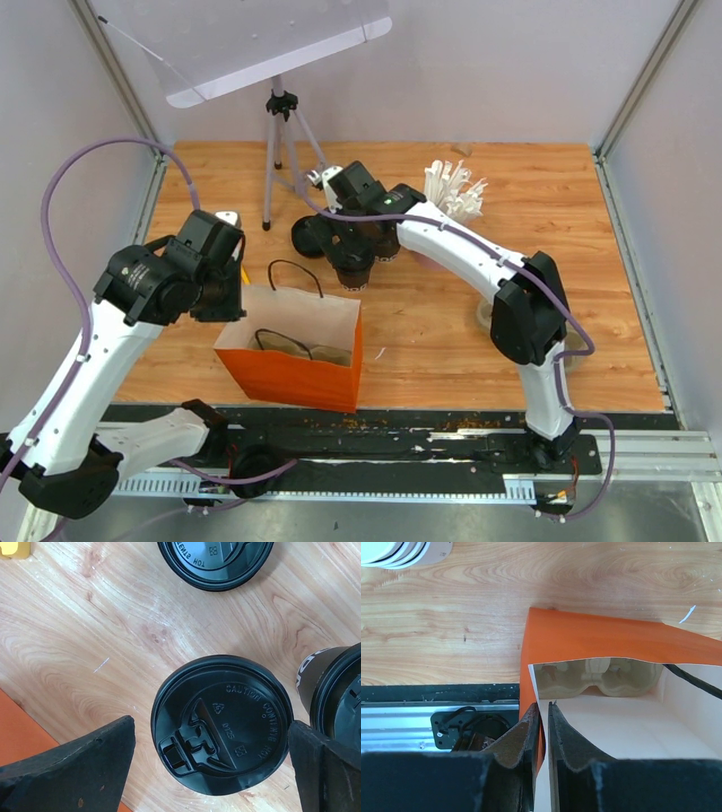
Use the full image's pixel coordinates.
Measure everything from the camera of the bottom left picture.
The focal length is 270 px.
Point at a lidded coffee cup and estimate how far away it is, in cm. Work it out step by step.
Pixel: (221, 723)
Opposite edges: (221, 655), (221, 795)
Size in the image = 795 − 655 = 140 px
Real size ≈ 8.6 cm
Distance from the camera = focal length × real size / size in the image = 270 × 8.6 / 140 = 16.6 cm
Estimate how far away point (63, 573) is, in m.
0.252
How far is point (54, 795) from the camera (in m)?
0.078
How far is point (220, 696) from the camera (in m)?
0.154
